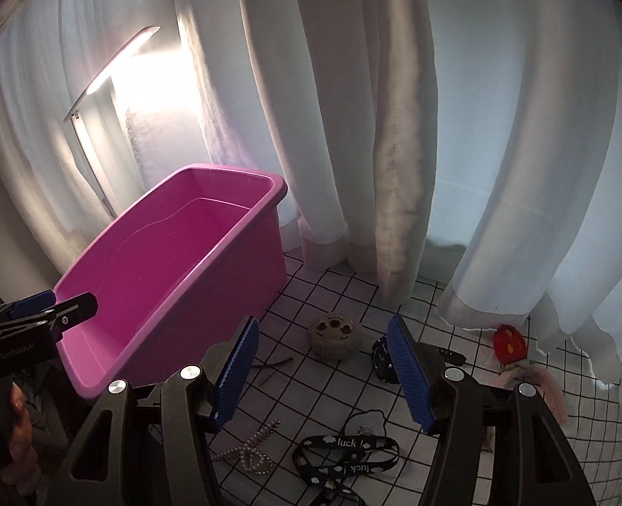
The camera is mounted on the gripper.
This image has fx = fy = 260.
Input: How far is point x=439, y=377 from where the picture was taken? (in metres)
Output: 0.070 m
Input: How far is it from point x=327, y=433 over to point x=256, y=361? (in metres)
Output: 0.147 m
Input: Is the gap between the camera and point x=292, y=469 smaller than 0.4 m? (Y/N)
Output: Y
